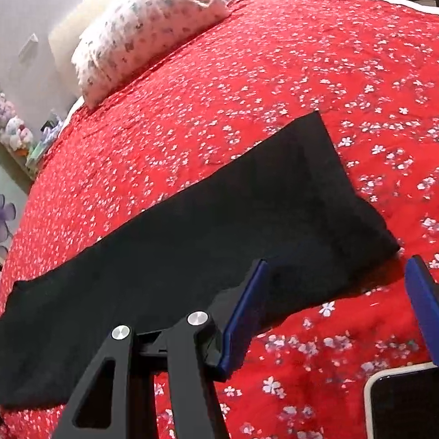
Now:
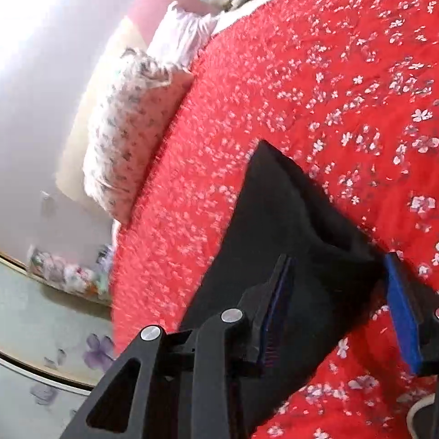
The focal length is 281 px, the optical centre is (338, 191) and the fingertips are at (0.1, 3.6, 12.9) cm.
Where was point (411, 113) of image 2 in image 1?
out of view
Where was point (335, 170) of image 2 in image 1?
[358, 168]
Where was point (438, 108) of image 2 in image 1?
out of view
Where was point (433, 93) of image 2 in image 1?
out of view
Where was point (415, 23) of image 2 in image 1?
out of view
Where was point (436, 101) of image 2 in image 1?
out of view
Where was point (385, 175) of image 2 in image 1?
[407, 192]
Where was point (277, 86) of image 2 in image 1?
[322, 71]
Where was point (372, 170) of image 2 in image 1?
[396, 184]
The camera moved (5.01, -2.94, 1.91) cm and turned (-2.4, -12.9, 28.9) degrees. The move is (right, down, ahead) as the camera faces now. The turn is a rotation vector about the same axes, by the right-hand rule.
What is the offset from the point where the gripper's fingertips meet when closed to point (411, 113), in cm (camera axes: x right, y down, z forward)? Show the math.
In image 1: out of view, so can't triangulate
Depth by eye: about 14.9 cm
Right of the camera: about 4.1 cm
Down from the camera: about -4.4 cm
Offset = (right, down, depth) - fingertips = (4.1, -4.4, 14.9) - (0.1, 3.6, 12.9) = (4.0, -8.0, 2.0) cm
If I closed now, would that point be between the fingertips? no
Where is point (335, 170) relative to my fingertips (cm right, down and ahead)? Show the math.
In image 1: (358, 168)
Lens distortion: small
With the camera's turn undone = (358, 168) rotated by (2.4, 12.9, -28.9) degrees = (404, 132)
Disparity in x = 404 - 335 = 69 px
Pixels from centre = 404 - 338 = 66 px
Depth = (focal length * move right - pixels from centre * move ahead) / disparity = (281 * 5.01 - 66 * 1.91) / 69 = (1407.81 - 126.06) / 69 = 1281.75 / 69 = 18.6 cm
Right of the camera = (x - centre x) * depth / focal length = (335 - 338) * 18.6 / 281 = -0.2 cm
Down from the camera = (y - centre y) * depth / focal length = (170 - 191) * 18.6 / 281 = -1.4 cm
Offset = (right, down, depth) - fingertips = (-0.2, -1.4, 18.6) - (0.1, 3.6, 12.9) = (-0.3, -5.0, 5.7) cm
If I closed now, would that point be between the fingertips? no
